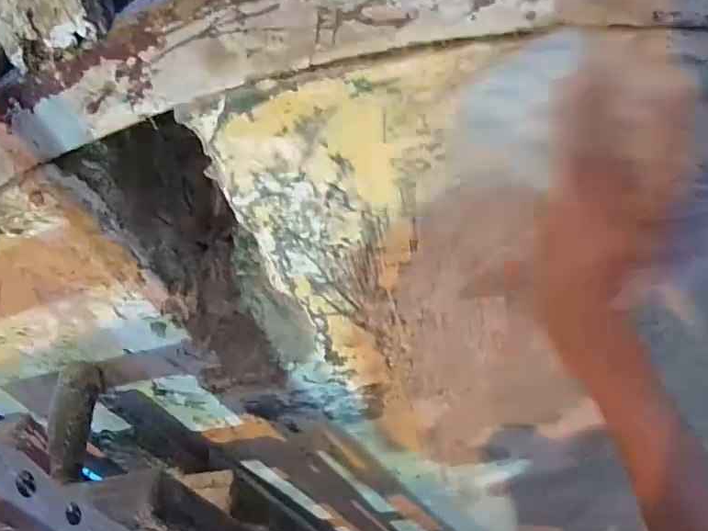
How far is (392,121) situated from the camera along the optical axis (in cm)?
29.0

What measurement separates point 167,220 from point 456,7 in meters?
0.261

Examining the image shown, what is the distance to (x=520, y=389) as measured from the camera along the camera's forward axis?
0.531 meters

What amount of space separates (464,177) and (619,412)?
0.592ft

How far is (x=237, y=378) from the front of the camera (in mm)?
508

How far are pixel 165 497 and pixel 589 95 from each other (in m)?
0.374

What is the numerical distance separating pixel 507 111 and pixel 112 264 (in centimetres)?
26.9

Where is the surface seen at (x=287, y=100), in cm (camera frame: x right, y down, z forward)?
(-3.6, -8.4, 27.7)

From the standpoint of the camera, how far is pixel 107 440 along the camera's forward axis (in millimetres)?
487

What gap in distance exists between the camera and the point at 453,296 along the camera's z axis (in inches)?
16.48

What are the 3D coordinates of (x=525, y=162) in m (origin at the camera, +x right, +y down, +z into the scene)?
(0.089, -0.058, 0.293)

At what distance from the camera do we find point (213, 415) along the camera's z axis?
556 mm

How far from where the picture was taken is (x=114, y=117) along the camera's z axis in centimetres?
28.1

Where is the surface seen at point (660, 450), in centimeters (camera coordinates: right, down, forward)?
(20.0, 11.8, 31.6)

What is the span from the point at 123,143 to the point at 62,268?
102 millimetres

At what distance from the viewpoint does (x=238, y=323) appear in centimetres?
45.8

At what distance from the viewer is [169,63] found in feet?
0.850
